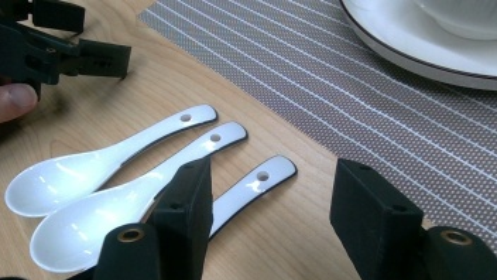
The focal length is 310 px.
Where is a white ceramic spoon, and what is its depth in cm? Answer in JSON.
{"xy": [62, 178], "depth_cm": 19.4}
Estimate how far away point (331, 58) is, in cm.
20.9
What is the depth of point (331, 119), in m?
0.186
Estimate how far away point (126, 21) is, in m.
0.281
